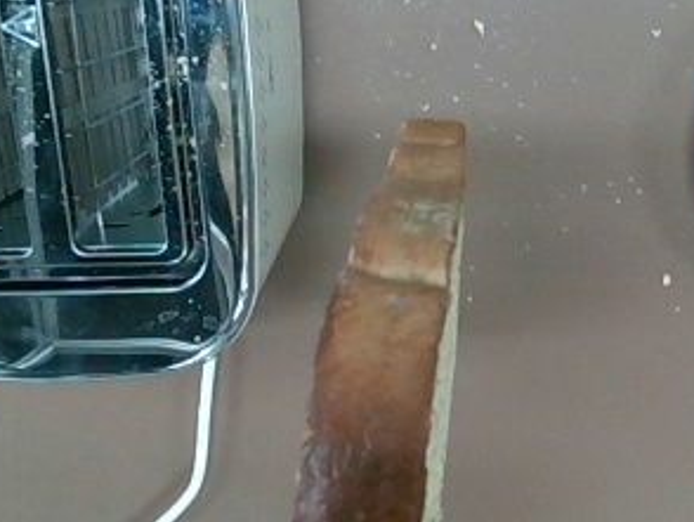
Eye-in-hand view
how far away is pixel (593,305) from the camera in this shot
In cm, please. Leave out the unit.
54.5
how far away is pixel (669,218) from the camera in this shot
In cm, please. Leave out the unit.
52.4
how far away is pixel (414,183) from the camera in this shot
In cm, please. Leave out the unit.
17.2
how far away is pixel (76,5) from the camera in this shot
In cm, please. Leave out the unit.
35.3
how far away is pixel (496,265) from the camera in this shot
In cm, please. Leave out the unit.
54.1
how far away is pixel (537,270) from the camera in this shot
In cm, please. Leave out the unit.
54.0
